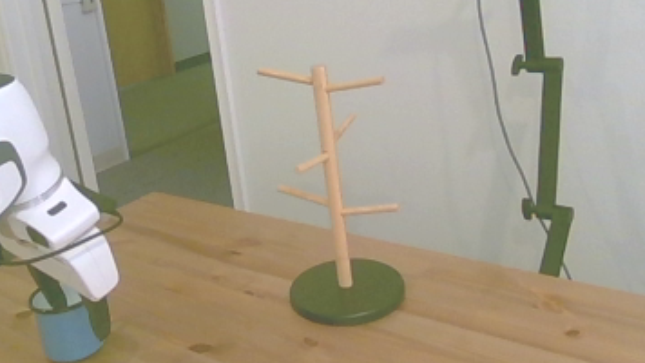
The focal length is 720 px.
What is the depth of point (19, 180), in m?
0.709
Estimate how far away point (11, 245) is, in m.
0.868
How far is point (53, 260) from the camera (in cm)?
79.9
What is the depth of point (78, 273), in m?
0.754
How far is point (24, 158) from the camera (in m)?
0.733
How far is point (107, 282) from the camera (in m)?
0.779
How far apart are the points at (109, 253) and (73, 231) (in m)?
0.052
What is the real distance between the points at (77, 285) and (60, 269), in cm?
2.7
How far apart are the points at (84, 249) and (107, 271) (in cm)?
3.9
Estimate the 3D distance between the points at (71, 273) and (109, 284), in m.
0.043
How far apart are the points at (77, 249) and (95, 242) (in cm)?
2.1
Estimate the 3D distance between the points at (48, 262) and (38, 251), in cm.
1.6
